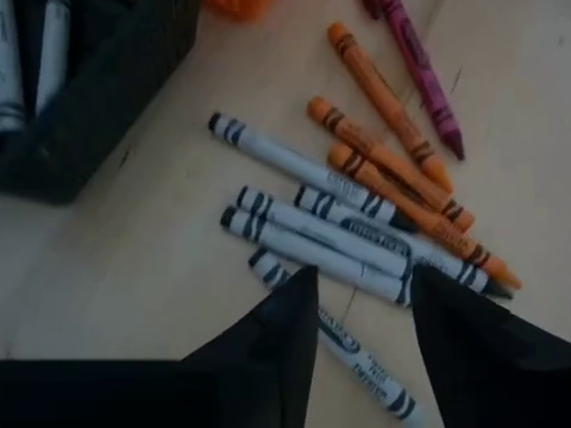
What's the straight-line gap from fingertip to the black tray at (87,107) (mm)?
92 millimeters
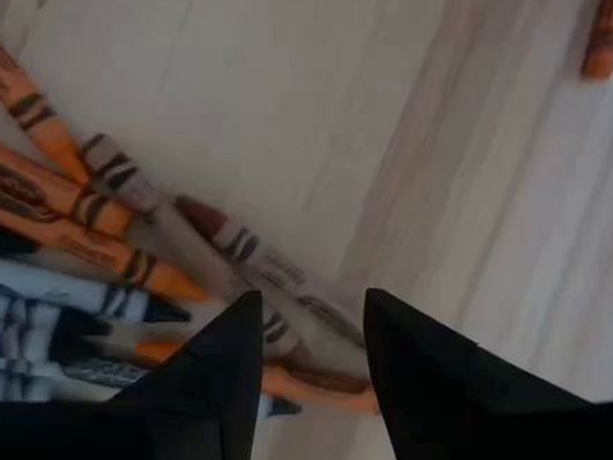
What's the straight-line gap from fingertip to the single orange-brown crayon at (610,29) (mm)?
143 millimeters
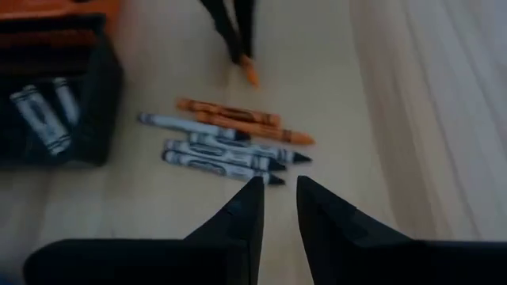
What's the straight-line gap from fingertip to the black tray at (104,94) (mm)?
151 millimeters
